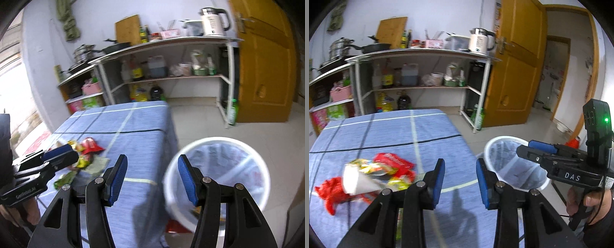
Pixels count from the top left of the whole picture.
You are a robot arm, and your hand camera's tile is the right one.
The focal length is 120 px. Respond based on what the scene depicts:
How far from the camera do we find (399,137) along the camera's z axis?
30.5 cm

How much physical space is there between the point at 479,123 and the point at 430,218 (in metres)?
1.037

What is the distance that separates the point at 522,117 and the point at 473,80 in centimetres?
84.8

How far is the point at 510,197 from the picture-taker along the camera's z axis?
0.200 ft

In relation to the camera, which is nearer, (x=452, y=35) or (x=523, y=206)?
(x=523, y=206)

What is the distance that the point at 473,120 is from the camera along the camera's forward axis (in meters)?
1.186

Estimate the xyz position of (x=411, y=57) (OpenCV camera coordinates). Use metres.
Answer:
(-0.468, -0.713, 0.903)

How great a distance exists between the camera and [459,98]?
4.535 ft

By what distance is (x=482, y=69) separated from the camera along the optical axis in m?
1.148

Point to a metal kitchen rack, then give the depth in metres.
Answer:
[423, 52], 0.672 metres

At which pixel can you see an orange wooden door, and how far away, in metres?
(516, 63), 0.951 metres

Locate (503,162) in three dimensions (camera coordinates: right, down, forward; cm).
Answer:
(18.0, 12.9, 44.5)

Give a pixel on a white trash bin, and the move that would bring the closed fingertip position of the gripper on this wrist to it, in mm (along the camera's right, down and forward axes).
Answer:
(515, 163), offset (221, 96, 287)

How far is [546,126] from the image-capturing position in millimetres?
1645

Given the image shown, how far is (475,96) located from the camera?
3.756 feet

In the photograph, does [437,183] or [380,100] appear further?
[380,100]

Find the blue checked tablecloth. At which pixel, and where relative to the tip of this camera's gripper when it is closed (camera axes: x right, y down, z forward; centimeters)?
(427, 133), offset (-9.6, -2.7, 21.2)

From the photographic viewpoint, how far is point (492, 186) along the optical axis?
7.5 cm

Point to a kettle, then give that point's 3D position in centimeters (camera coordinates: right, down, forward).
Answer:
(480, 41), at (15.5, -66.5, 67.1)

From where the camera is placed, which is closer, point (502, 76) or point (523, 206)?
point (523, 206)

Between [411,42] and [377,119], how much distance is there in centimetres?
92.2

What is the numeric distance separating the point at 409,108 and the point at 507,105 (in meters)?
1.055
